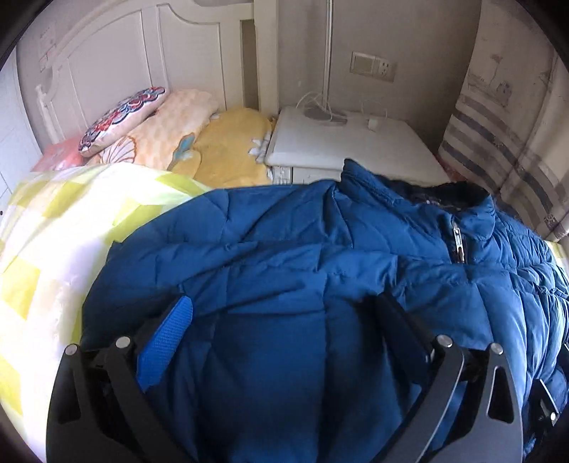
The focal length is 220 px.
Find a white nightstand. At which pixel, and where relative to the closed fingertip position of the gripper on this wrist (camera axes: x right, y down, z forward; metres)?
(338, 146), offset (0.152, -0.273, 0.421)

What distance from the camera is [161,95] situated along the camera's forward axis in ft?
1.784

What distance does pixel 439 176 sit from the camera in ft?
1.629

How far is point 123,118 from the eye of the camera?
0.441 metres

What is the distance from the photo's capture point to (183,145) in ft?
1.718

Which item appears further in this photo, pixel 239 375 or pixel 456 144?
pixel 456 144

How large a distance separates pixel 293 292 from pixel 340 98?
825 mm

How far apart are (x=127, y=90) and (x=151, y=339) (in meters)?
1.064

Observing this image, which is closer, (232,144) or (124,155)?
(124,155)

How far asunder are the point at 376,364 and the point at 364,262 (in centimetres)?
6.0

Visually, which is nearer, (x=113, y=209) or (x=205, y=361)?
(x=205, y=361)

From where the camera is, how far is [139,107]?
1.555 ft

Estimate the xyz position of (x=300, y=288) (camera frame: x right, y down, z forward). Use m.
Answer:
(0.010, 0.028, 0.113)

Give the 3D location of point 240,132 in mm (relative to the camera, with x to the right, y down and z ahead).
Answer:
(-125, -301, 595)

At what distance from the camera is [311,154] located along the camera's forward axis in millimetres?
525

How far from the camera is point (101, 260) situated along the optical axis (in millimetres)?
149

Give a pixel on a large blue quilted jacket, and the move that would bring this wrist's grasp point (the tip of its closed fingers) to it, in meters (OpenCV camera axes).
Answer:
(285,249), offset (0.002, -0.026, -0.005)

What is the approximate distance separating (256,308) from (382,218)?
11.0cm

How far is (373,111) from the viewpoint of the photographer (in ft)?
2.353
